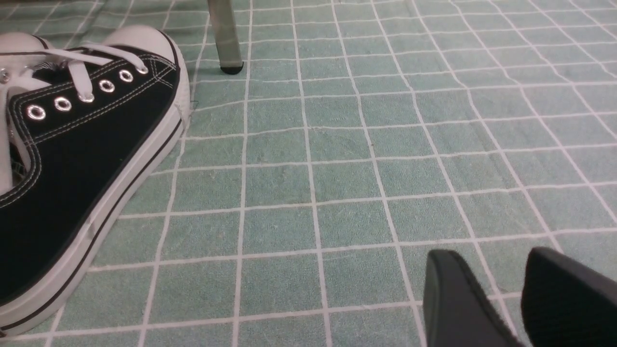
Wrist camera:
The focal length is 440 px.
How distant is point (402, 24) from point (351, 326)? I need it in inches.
approx 15.1 inches

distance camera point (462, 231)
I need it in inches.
11.0 inches.

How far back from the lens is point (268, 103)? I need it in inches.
It's 15.8 inches away.

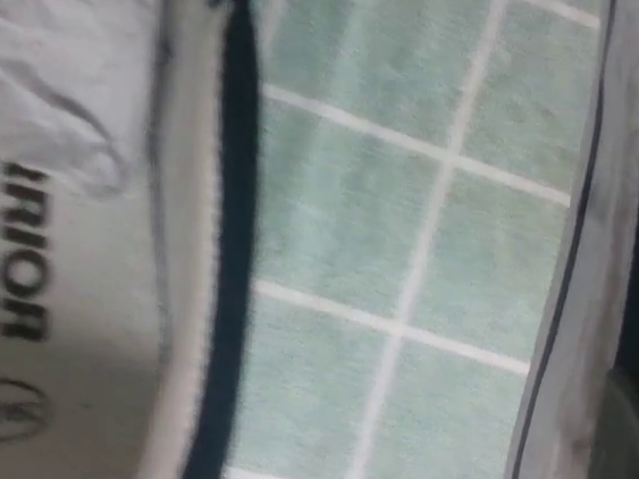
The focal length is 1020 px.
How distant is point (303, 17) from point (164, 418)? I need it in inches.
approx 3.8 inches

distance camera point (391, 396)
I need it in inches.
9.0 inches.

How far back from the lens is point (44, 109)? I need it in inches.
It's 6.8 inches away.

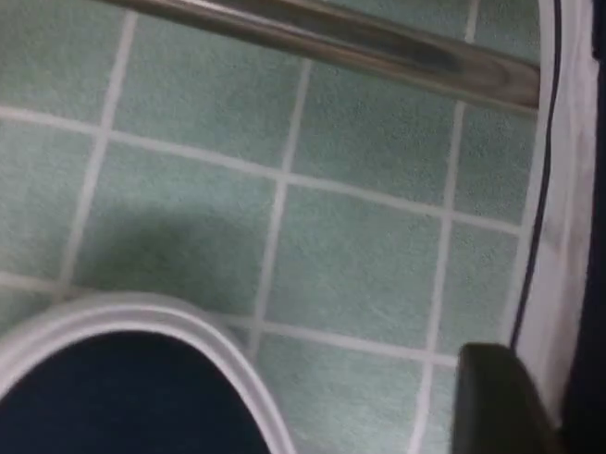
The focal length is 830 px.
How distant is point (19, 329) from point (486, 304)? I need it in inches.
approx 4.8 inches

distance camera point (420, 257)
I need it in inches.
8.9 inches.

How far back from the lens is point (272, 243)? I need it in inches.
It's 8.4 inches away.

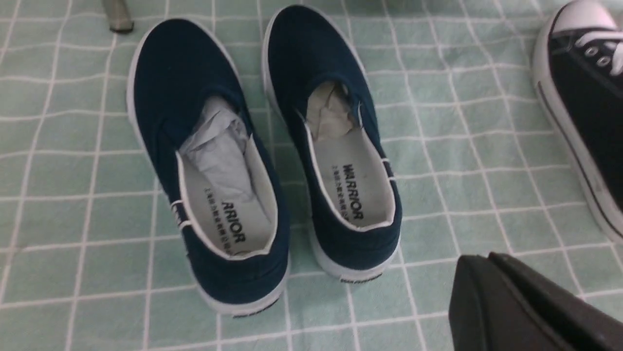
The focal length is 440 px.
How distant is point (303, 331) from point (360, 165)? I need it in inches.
approx 5.4 inches

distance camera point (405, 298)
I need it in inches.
13.1 inches.

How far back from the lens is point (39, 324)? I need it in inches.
It's 11.5 inches away.

